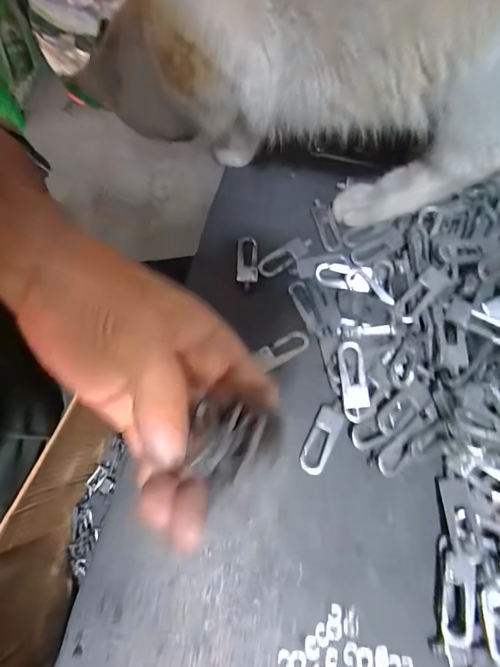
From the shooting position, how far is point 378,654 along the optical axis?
176 millimetres

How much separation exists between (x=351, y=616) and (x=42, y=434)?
256 millimetres

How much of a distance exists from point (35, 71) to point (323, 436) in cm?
163.7

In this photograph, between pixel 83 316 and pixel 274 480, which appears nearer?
pixel 83 316

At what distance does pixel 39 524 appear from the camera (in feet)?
1.087

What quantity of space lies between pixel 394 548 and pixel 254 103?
25.4cm

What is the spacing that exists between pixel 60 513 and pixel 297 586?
0.297m

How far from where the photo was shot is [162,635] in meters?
0.179

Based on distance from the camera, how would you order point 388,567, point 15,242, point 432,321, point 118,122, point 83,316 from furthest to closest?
point 118,122 → point 432,321 → point 388,567 → point 15,242 → point 83,316

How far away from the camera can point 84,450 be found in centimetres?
37.4

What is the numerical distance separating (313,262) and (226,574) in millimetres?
197

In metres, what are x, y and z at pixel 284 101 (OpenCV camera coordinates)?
(0.018, -0.120, 0.182)

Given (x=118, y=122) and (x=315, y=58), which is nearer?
(x=315, y=58)

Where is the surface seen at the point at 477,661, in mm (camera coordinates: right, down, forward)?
(112, 162, 172)

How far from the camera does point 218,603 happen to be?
0.603 feet

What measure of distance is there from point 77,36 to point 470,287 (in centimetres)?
126.1

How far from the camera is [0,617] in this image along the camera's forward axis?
289 mm

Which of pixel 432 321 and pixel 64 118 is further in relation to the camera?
pixel 64 118

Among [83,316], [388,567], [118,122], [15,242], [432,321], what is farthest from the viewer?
[118,122]

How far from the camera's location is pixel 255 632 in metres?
0.180

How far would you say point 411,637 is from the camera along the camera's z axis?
7.00 inches

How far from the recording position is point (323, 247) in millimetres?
253

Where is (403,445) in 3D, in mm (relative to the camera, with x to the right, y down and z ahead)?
(88, 64, 201)
